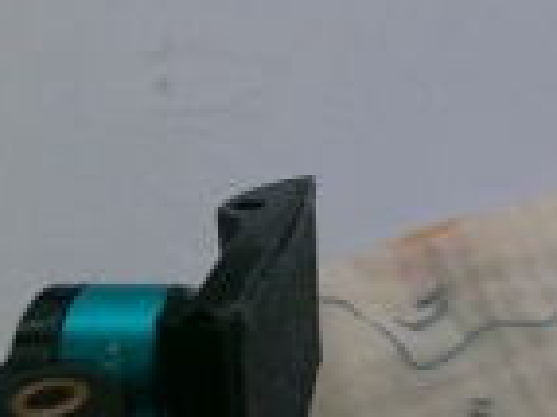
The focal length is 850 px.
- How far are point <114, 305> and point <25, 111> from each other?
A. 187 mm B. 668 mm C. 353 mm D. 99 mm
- D
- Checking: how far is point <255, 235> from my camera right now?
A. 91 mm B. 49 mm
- A
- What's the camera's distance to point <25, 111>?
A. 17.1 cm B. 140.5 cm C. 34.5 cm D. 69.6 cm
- A
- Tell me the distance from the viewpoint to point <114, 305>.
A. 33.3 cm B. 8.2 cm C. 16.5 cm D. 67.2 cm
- B
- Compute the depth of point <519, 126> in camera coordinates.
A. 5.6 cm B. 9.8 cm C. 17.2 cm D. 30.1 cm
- C
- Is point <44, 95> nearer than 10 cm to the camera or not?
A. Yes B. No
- B
